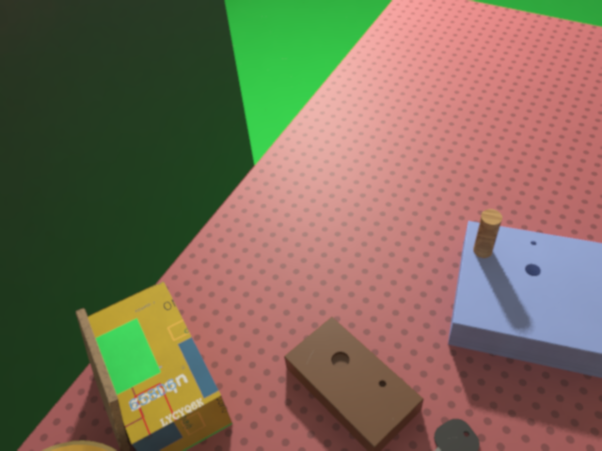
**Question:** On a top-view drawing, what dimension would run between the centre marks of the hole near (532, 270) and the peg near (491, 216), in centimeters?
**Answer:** approximately 4.0 centimeters

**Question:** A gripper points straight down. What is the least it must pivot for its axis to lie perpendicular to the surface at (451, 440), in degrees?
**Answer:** approximately 0°

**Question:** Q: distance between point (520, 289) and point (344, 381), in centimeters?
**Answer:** approximately 14.9 centimeters

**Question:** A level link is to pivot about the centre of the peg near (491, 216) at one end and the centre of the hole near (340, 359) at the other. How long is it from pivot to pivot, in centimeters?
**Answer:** approximately 14.3 centimeters

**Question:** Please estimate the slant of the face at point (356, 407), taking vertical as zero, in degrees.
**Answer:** approximately 90°

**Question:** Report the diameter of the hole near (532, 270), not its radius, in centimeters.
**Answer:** approximately 1.2 centimeters

